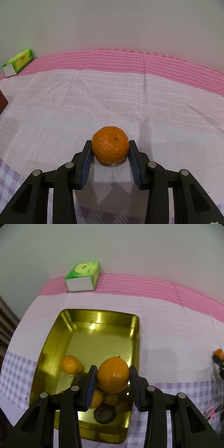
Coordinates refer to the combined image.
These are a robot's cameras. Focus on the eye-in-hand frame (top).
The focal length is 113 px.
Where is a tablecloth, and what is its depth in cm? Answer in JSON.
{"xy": [129, 104], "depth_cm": 17.4}
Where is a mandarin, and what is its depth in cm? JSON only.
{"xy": [110, 144], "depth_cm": 10.1}
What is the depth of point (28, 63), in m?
0.361
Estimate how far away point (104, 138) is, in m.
0.106
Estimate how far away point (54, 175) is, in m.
0.063
